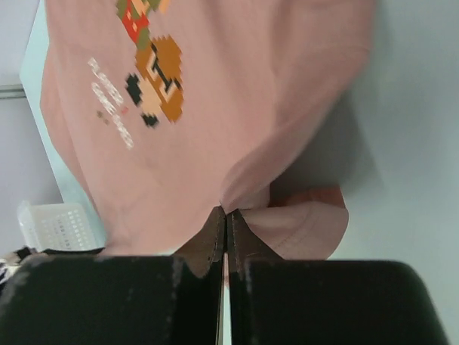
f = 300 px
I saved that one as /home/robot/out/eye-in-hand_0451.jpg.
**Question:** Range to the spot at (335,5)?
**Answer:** About 0.191 metres

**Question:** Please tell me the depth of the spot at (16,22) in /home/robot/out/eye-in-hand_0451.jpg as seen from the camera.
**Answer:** About 0.580 metres

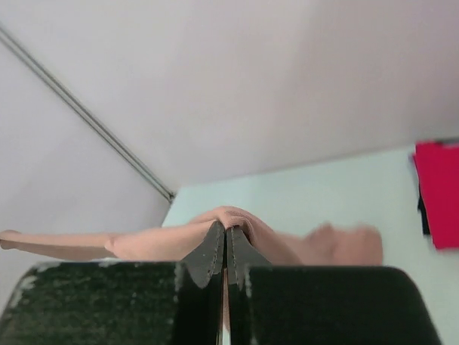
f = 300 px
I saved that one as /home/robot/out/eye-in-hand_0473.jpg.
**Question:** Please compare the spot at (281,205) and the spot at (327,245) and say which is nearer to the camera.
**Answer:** The spot at (327,245)

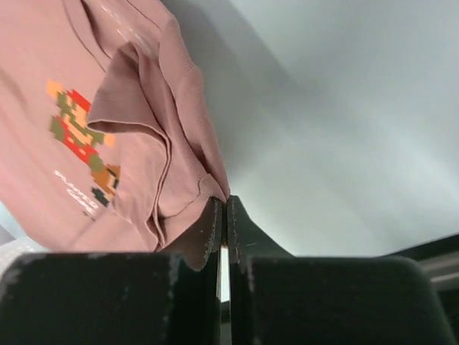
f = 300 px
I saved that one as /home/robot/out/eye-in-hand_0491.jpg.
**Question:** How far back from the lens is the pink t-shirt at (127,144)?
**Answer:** About 0.241 metres

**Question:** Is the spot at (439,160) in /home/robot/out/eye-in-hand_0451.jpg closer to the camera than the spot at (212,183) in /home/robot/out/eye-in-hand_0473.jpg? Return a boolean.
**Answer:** True

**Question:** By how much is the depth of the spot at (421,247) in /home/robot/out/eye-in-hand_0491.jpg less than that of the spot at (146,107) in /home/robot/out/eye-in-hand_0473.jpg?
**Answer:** 0.682 metres

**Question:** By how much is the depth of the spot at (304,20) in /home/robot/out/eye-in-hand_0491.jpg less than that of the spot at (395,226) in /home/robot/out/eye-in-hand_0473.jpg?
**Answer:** 0.433 metres

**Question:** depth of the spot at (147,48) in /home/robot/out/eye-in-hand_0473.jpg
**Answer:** About 0.722 metres

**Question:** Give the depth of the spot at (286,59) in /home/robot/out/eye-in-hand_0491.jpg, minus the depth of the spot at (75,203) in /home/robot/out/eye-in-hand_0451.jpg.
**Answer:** -0.536 metres

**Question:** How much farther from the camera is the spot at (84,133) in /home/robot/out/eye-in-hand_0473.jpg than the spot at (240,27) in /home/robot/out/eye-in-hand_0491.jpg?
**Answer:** 0.762 metres

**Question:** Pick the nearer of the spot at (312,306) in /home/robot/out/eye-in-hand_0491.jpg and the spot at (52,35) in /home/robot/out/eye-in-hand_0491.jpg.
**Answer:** The spot at (312,306) in /home/robot/out/eye-in-hand_0491.jpg

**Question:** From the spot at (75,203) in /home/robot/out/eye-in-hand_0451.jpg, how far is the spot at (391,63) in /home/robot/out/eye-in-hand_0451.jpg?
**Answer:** About 0.742 metres

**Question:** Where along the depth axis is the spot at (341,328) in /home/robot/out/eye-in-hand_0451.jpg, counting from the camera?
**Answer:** About 0.033 metres

